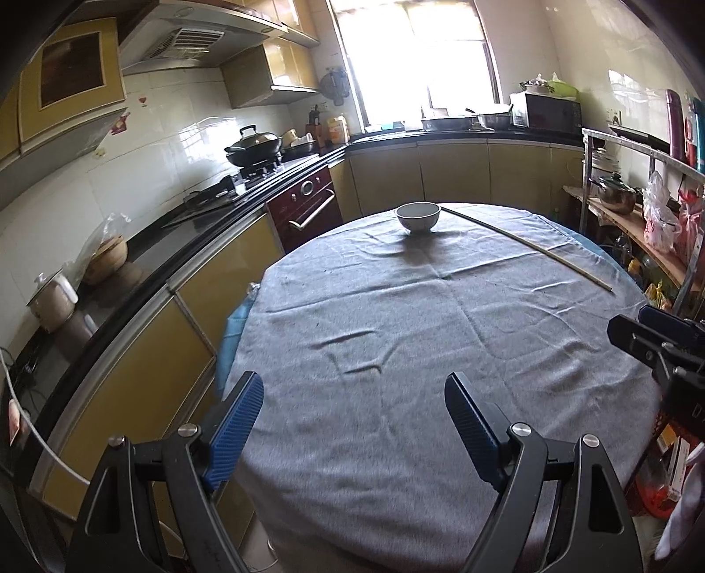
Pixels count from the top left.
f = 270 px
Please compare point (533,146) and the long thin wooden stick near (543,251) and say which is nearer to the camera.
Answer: the long thin wooden stick near (543,251)
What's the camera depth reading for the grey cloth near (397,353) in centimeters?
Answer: 38 cm
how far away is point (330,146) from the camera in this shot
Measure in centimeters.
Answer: 182 cm
